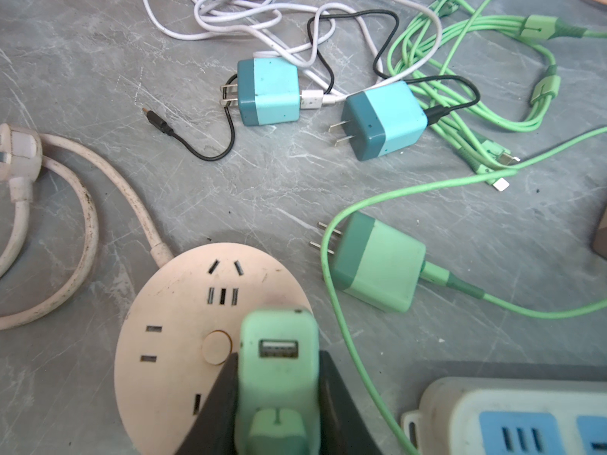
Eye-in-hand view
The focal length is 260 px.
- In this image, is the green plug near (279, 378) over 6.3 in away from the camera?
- No.
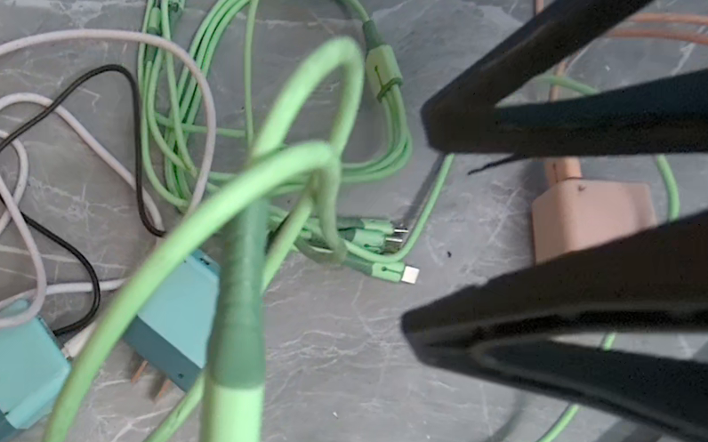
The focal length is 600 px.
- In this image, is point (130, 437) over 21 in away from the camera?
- No.
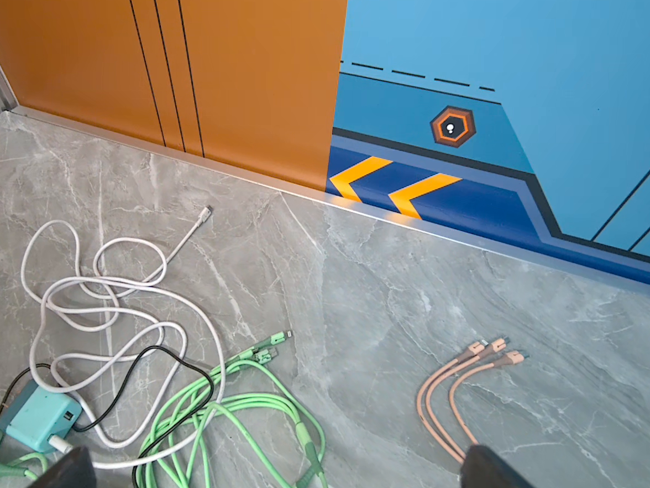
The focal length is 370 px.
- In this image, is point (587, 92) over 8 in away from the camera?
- Yes.
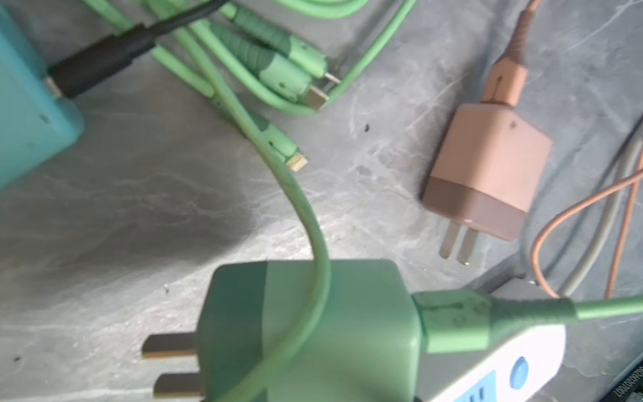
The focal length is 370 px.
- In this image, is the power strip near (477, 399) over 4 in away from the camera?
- Yes.
